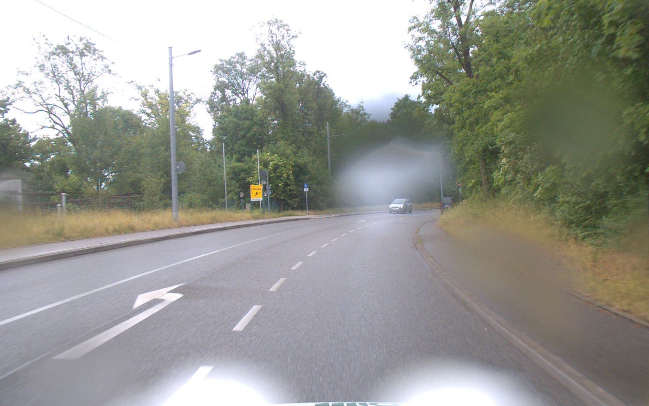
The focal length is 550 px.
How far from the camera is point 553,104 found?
14.5 metres

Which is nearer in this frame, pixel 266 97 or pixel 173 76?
pixel 173 76

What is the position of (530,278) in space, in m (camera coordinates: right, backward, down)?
(3.46, -9.42, 1.30)

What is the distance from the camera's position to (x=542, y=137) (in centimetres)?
1365

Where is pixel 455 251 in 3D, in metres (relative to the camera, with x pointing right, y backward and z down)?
(3.44, -14.92, 1.34)

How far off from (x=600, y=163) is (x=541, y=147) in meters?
4.74

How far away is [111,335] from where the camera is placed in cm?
606

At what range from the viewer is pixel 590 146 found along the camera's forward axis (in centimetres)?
995

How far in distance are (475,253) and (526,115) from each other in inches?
177

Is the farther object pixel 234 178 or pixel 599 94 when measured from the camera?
pixel 234 178

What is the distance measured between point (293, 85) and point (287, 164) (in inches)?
430

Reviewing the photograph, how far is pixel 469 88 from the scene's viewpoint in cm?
1969

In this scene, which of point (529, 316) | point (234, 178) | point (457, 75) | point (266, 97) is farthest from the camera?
point (266, 97)

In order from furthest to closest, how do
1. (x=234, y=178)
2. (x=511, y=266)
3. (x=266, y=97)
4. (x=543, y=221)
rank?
1. (x=266, y=97)
2. (x=234, y=178)
3. (x=543, y=221)
4. (x=511, y=266)

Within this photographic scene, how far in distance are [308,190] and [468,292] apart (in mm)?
43700

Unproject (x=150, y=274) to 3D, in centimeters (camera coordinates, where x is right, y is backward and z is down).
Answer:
(-364, -1108, 144)

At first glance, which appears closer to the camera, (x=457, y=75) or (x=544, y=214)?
(x=544, y=214)

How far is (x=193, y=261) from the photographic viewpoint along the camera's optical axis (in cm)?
1342

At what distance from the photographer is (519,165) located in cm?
1455

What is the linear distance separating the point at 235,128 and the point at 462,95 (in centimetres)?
4982

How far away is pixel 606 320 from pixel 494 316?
1.28m

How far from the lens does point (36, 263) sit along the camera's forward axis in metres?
12.4

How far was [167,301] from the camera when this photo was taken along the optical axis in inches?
317
